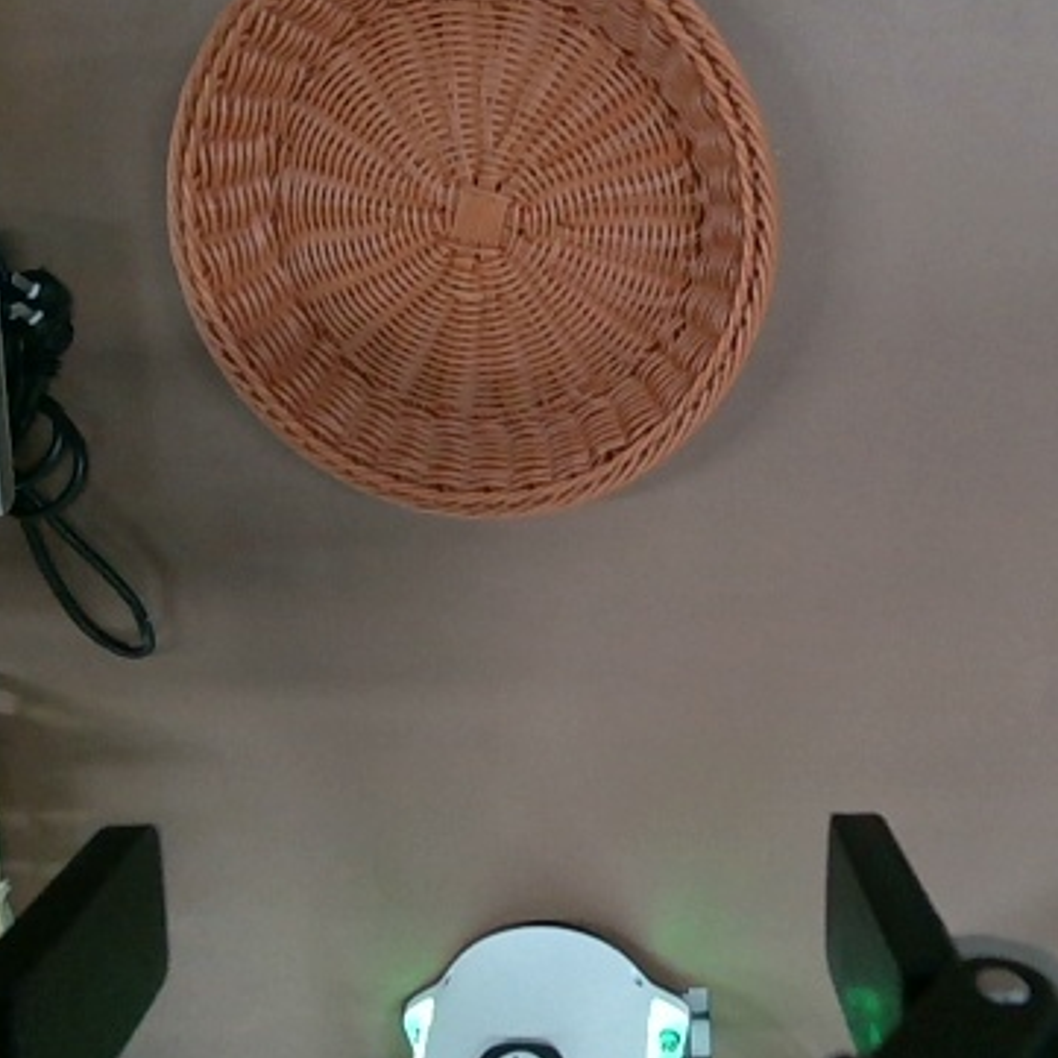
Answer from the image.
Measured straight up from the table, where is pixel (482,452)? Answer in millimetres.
It's 26mm up.

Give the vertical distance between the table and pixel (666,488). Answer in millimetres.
It's 0mm up.

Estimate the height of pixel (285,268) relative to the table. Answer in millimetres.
Its height is 15mm.

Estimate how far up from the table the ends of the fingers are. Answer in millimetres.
I'd estimate 461mm.

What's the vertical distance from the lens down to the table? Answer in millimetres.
It's 599mm up.

